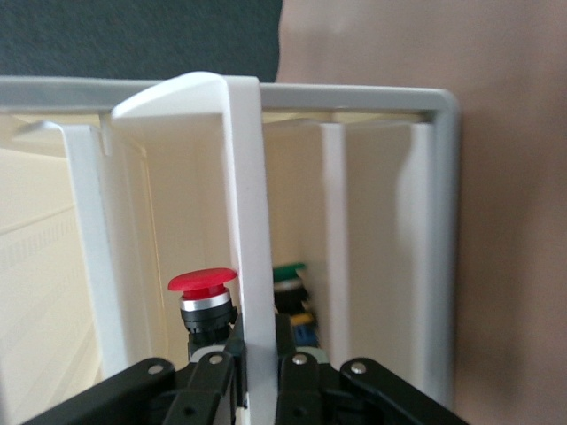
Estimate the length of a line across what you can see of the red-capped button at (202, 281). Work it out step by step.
True span ≈ 1.3 cm
Opposite edges: (200, 270), (206, 297)
Span in pixels = √((206 − 200)² + (297 − 270)²) = 28 px
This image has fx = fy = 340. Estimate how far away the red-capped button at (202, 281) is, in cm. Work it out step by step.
Depth = focal length × true span / span in pixels = 340 × 1.3 / 28 = 15.8 cm
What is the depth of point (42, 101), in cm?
14.8
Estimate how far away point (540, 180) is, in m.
0.179
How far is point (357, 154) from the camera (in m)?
0.288
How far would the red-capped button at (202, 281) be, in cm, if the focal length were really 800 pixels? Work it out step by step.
Depth = focal length × true span / span in pixels = 800 × 1.3 / 28 = 37.1 cm
